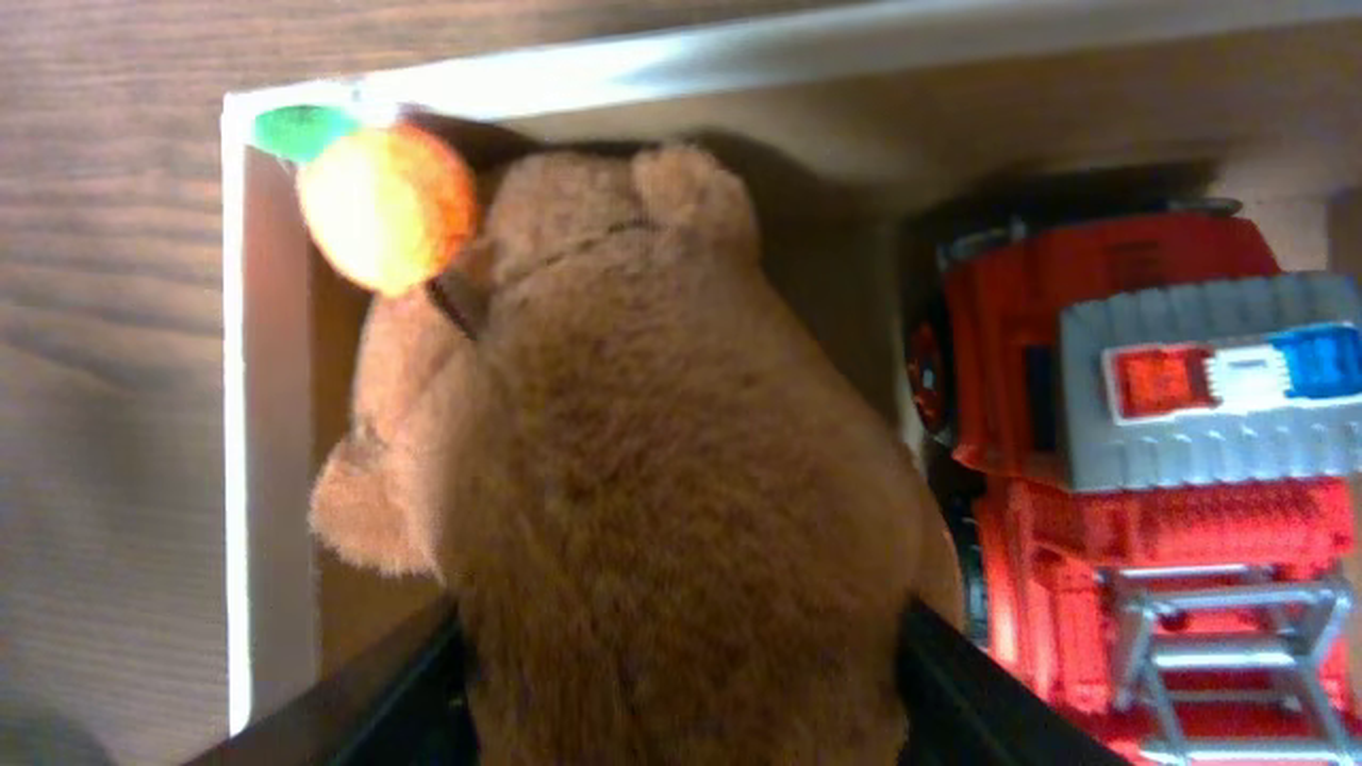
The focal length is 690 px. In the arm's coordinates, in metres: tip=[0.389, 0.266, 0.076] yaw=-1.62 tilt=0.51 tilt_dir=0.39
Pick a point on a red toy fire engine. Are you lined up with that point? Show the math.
Red toy fire engine: pixel (1150, 492)
Spot straight below the gripper: (673, 633)
Gap right in the image ≈ 0.067 m
Gap up in the image ≈ 0.018 m
Image right, in the arm's axes = (cos(yaw), sin(yaw)) = (cos(-1.62), sin(-1.62)) = (-0.049, -0.999)
Image up, in the arm's axes = (-sin(yaw), cos(yaw)) = (0.999, -0.049)
Move = gap right × image right + gap up × image up = 0.067 × (-0.049, -0.999) + 0.018 × (0.999, -0.049) = (0.015, -0.068) m
Goal = tip + move = (0.389, 0.266) + (0.015, -0.068) = (0.404, 0.198) m
Length of the move = √(0.015² + (-0.068)²) = 0.070 m
Lined up (within 0.02 m)? 0.070 ≥ 0.02, so no
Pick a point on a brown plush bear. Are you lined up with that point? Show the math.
Brown plush bear: pixel (639, 469)
Spot straight below the gripper: (673, 633)
Gap right in the image ≈ 0.000 m
Gap up in the image ≈ 0.024 m
Image right, in the arm's axes = (cos(yaw), sin(yaw)) = (cos(-1.62), sin(-1.62)) = (-0.049, -0.999)
Image up, in the arm's axes = (-sin(yaw), cos(yaw)) = (0.999, -0.049)
Move = gap right × image right + gap up × image up = 0.000 × (-0.049, -0.999) + 0.024 × (0.999, -0.049) = (0.024, -0.001) m
Goal = tip + move = (0.389, 0.266) + (0.024, -0.001) = (0.413, 0.265) m
Length of the move = √(0.024² + (-0.001)²) = 0.024 m
Lined up (within 0.02 m)? 0.024 ≥ 0.02, so no
